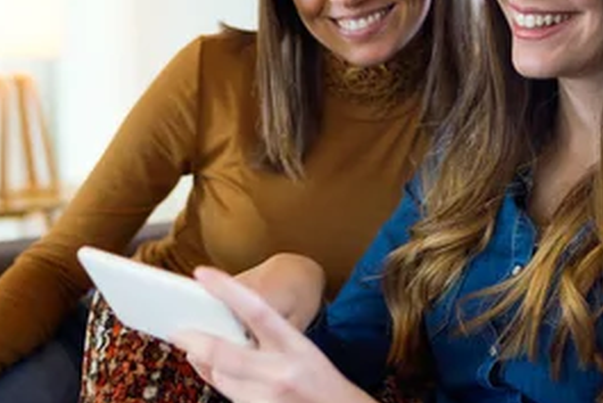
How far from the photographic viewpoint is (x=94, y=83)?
520cm

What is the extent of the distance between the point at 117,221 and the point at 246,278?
520mm

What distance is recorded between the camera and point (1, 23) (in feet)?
15.3

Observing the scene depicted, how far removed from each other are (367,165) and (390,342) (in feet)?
1.46

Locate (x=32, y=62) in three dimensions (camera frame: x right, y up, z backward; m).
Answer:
(-1.16, 0.61, -5.71)

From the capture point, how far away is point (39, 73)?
5767 mm

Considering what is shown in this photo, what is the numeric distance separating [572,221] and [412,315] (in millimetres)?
186

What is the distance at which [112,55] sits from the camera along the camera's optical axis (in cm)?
492

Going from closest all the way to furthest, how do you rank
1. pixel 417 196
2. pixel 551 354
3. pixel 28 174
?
pixel 551 354 < pixel 417 196 < pixel 28 174

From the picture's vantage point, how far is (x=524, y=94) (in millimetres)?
1265

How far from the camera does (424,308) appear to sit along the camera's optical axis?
1.23 meters

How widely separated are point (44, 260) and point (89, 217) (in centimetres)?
9

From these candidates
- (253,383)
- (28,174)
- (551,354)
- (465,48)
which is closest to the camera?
(253,383)

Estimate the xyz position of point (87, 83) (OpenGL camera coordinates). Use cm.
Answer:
(-86, 48, -530)

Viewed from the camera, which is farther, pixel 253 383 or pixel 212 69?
pixel 212 69

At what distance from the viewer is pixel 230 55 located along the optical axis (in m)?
1.81

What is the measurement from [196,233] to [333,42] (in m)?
0.37

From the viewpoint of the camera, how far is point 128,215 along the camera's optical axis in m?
1.78

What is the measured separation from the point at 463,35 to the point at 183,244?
1.68 feet

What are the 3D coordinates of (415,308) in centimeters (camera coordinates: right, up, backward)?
(11, -10, -123)

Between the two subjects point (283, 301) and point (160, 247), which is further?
point (160, 247)

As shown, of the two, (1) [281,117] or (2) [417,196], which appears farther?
(1) [281,117]

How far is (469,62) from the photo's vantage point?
63.7 inches
